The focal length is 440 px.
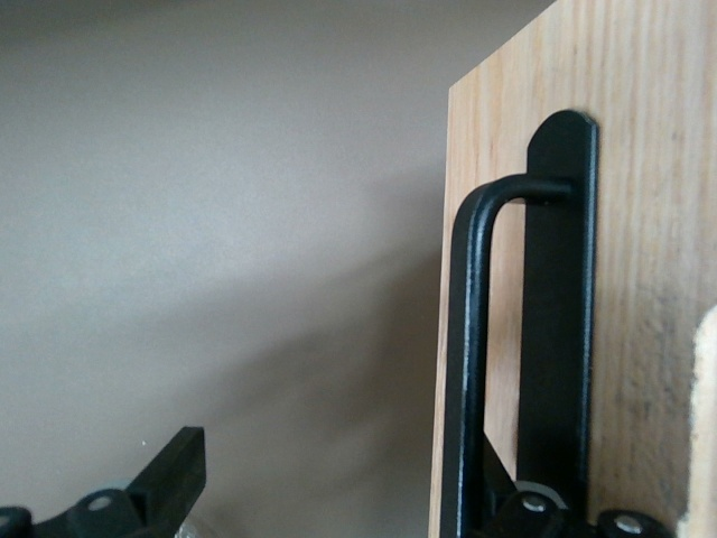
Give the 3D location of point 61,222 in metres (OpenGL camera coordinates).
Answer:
(-0.215, 0.038, -0.309)

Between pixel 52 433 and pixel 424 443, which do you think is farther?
pixel 424 443

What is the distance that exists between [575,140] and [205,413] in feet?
1.055

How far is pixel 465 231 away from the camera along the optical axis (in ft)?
0.378

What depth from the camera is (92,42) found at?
0.308 meters

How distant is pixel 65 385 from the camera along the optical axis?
0.315 meters

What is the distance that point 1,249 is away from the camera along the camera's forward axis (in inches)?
11.83

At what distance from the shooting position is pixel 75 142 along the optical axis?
0.309 m

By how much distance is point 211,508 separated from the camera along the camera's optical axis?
346 mm

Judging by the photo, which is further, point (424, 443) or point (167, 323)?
point (424, 443)

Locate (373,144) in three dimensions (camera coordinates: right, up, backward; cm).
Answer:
(1.0, 11.0, -36.7)

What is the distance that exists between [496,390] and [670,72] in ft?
0.349

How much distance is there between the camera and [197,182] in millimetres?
332

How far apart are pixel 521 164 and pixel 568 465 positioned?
95 mm

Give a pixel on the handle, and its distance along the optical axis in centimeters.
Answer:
(472, 335), 11.2 centimeters

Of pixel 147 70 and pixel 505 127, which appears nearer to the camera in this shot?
pixel 505 127

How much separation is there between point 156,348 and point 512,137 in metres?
0.293

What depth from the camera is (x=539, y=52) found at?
0.462 feet
